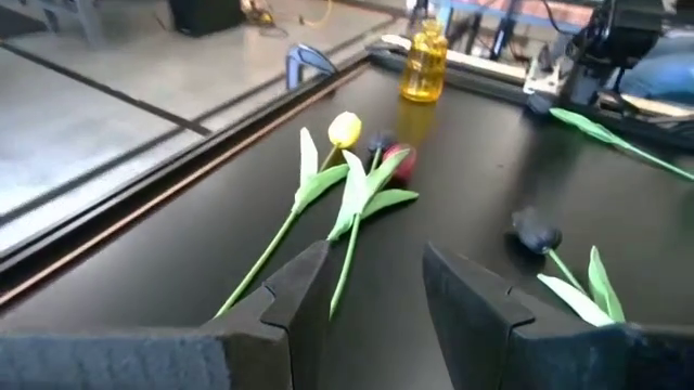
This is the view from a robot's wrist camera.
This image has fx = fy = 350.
Going left to right through the image, is the dark tulip seen at (538, 234) the first of the yellow tulip seen at (345, 126) and the dark tulip seen at (538, 234) you would count? Answer: no
Tap the dark tulip seen at (538, 234) on its left side, camera view. Does the dark tulip seen at (538, 234) end up closer or farther, relative to the yellow tulip seen at (345, 126)? Answer: farther
